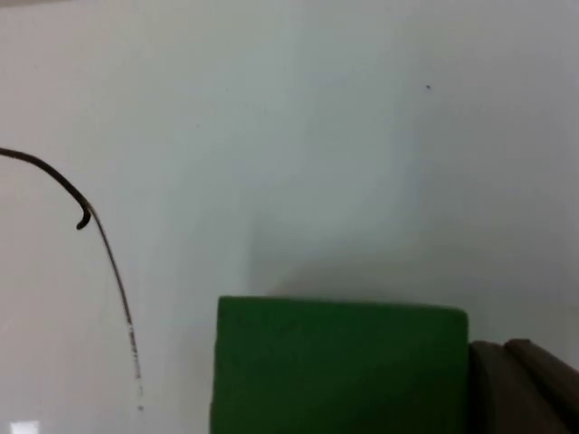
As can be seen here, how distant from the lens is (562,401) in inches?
3.59

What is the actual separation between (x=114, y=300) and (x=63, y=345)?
0.83 inches

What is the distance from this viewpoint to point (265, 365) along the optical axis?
11.0 cm

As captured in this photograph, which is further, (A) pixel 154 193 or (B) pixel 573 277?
(A) pixel 154 193

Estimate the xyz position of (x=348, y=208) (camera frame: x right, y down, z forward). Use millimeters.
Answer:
(18, -7, 165)

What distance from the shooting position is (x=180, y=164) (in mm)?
175

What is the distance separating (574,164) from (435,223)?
4.2cm

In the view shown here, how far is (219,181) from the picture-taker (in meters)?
0.172

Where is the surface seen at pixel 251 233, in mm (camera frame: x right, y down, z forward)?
(-11, 0, 168)

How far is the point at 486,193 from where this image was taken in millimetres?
159

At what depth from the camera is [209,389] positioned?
164 millimetres

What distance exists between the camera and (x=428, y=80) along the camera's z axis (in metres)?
0.167

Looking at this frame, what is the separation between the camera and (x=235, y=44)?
17.8cm

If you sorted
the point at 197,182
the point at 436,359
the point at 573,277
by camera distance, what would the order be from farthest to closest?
the point at 197,182
the point at 573,277
the point at 436,359

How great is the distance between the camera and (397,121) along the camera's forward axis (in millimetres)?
166

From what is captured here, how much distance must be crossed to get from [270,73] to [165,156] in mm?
43

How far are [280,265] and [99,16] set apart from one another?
105 mm

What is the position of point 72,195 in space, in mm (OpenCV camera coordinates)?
(-70, -12, 179)

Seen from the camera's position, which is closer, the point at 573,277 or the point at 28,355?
the point at 573,277

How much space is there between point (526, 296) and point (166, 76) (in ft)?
0.421

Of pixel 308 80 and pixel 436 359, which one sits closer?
pixel 436 359

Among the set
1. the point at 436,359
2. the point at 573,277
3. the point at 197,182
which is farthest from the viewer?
the point at 197,182
